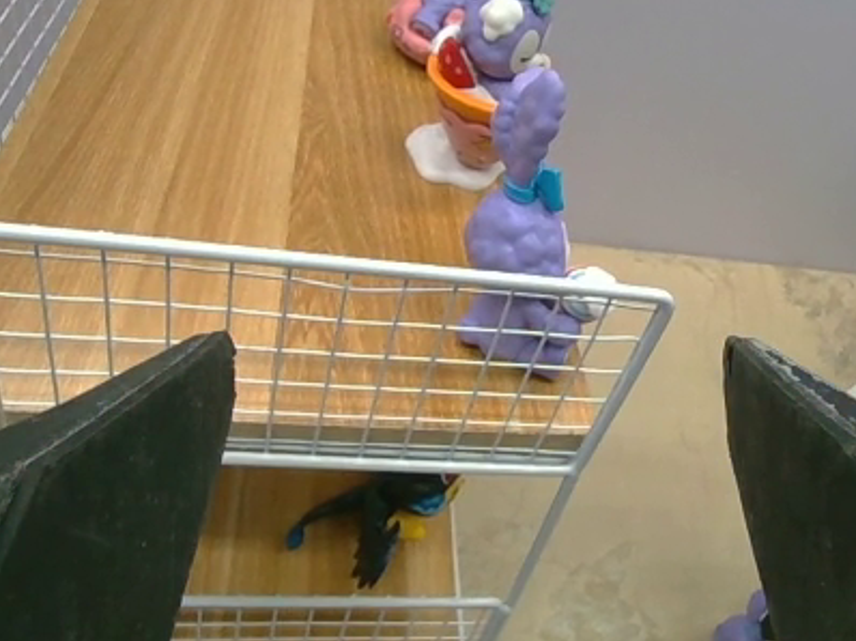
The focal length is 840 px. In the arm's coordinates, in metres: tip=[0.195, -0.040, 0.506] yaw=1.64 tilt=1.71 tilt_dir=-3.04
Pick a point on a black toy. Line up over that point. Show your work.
Black toy: pixel (390, 502)
Spot straight below the gripper: (395, 582)
Gap right in the image ≈ 0.009 m
Gap up in the image ≈ 0.100 m
Image right, in the arm's axes = (cos(yaw), sin(yaw)) = (cos(1.64), sin(1.64)) = (-0.069, 0.998)
Image up, in the arm's axes = (-sin(yaw), cos(yaw)) = (-0.998, -0.069)
Move = gap right × image right + gap up × image up = 0.009 × (-0.069, 0.998) + 0.100 × (-0.998, -0.069) = (-0.100, 0.002) m
Target = tip + move = (0.195, -0.040) + (-0.100, 0.002) = (0.095, -0.038) m
Length of the move = √((-0.100)² + 0.002²) = 0.100 m
Lined up before moving (within 0.02 m)? 0.100 ≥ 0.02, so no
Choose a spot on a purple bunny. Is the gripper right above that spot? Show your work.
Purple bunny: pixel (515, 233)
Spot straight below the gripper: (395, 582)
Gap right in the image ≈ 0.016 m
Gap up in the image ≈ 0.077 m
Image right, in the arm's axes = (cos(yaw), sin(yaw)) = (cos(1.64), sin(1.64)) = (-0.069, 0.998)
Image up, in the arm's axes = (-sin(yaw), cos(yaw)) = (-0.998, -0.069)
Move = gap right × image right + gap up × image up = 0.016 × (-0.069, 0.998) + 0.077 × (-0.998, -0.069) = (-0.078, 0.011) m
Target = tip + move = (0.195, -0.040) + (-0.078, 0.011) = (0.117, -0.029) m
Length of the move = √((-0.078)² + 0.011²) = 0.079 m
Lined up (within 0.02 m)? 0.079 ≥ 0.02, so no
